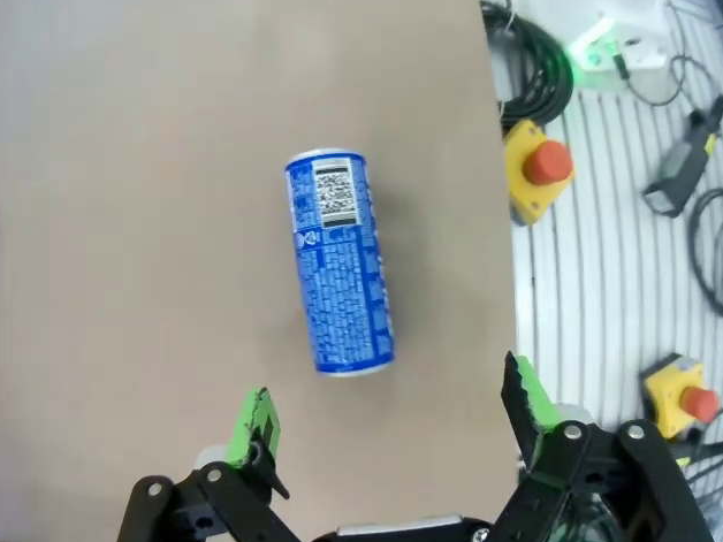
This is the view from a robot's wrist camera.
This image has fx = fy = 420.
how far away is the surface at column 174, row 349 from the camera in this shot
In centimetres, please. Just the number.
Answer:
28
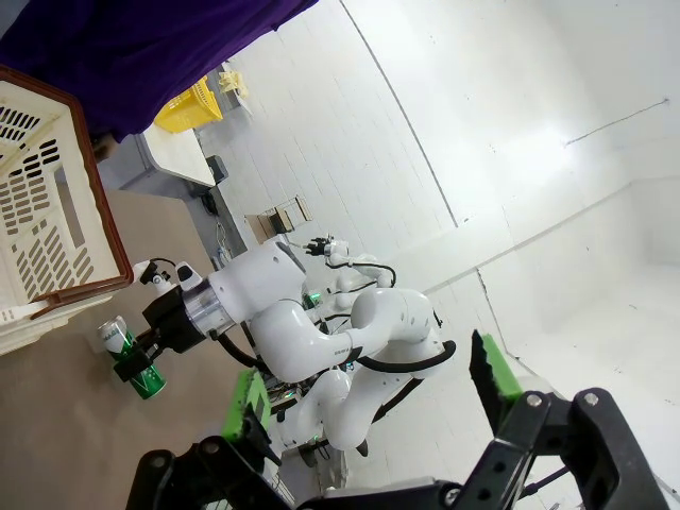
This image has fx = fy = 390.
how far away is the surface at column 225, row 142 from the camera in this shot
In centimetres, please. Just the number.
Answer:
447
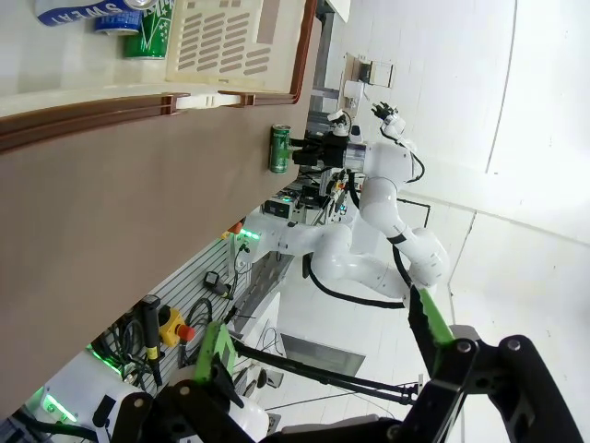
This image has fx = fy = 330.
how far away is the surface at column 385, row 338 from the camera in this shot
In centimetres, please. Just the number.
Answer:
386
